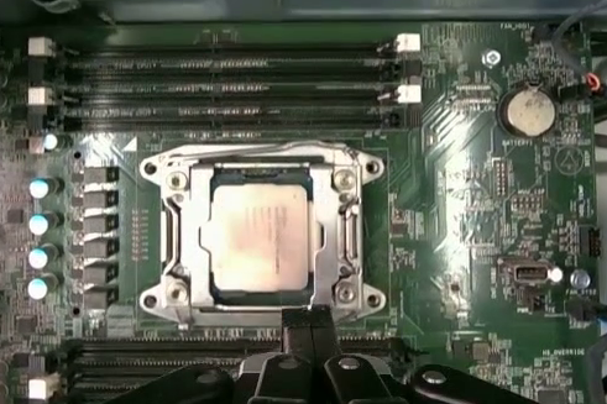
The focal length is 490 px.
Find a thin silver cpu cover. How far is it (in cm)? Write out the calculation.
Pixel: (346, 225)
Opposite edges: (258, 145), (263, 317)
Span in the image = sqrt((263 - 258)^2 + (317 - 145)^2) = 172 px
True span ≈ 7.1 cm
Distance from the camera = focal length * true span / span in the image = 490 * 7.1 / 172 = 20.2 cm
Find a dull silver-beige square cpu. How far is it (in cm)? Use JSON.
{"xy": [257, 236], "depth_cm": 19.9}
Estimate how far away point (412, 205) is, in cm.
20.8
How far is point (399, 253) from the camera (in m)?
0.207
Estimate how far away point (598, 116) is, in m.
0.220
